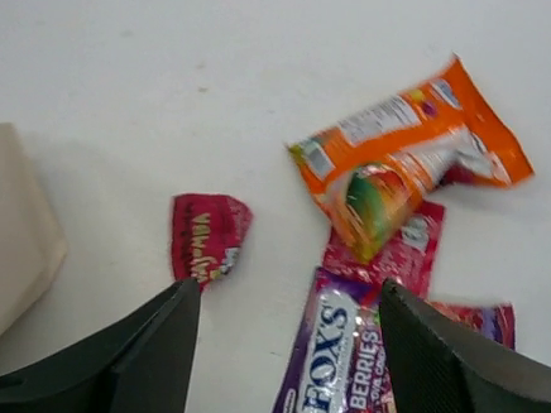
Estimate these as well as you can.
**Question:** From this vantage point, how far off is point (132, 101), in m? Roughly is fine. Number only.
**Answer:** 0.48

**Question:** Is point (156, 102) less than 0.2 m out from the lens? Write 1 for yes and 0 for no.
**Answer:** 0

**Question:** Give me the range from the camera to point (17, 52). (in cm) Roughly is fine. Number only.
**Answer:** 52

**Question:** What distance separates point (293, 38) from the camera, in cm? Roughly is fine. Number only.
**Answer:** 49

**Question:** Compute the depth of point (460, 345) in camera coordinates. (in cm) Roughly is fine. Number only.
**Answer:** 9

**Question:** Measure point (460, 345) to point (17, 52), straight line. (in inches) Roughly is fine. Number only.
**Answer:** 22

